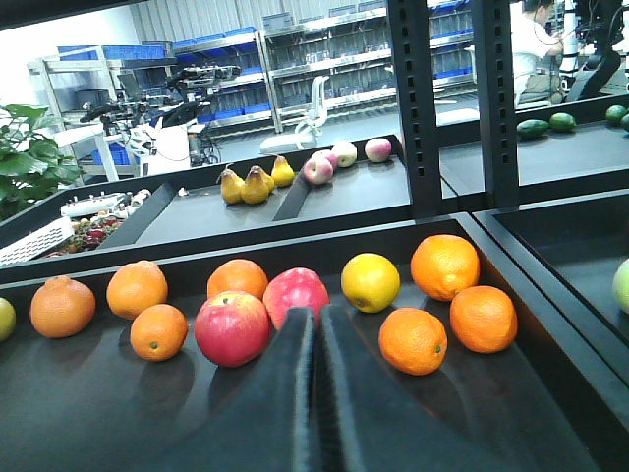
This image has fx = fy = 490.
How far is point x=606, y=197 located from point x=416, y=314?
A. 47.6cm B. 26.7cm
A
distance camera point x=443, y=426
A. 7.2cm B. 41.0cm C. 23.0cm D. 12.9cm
A
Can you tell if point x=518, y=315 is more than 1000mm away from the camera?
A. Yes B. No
B
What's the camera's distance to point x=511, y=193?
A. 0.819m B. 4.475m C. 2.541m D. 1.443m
A
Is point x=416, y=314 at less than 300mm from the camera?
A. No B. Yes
A
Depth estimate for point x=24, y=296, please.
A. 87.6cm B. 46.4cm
A
